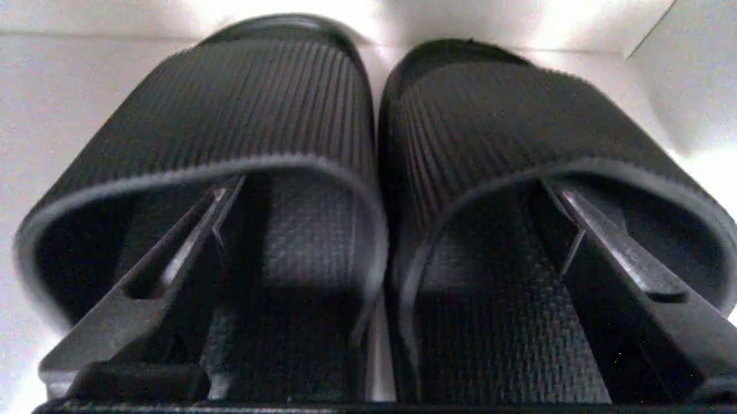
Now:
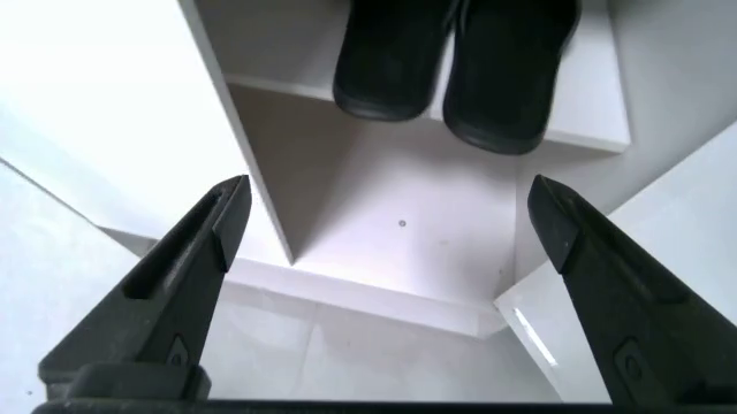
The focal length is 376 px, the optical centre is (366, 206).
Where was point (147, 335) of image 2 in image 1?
on the gripper
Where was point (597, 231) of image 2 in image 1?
on the gripper
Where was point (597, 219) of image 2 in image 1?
on the gripper
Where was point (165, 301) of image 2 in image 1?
on the gripper
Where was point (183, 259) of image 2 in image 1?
on the gripper
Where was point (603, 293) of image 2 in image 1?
on the gripper
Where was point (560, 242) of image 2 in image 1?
on the gripper
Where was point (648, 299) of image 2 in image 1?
on the gripper
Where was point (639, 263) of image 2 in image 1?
on the gripper
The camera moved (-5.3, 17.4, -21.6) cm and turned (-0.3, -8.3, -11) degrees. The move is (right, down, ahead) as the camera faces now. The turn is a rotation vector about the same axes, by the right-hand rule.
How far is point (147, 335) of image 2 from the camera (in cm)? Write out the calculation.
Same point in image 1: it moves with the camera, so can't triangulate
Depth ~ 6.8 cm
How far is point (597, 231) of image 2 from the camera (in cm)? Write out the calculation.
Same point in image 1: it moves with the camera, so can't triangulate
Depth ~ 9.7 cm
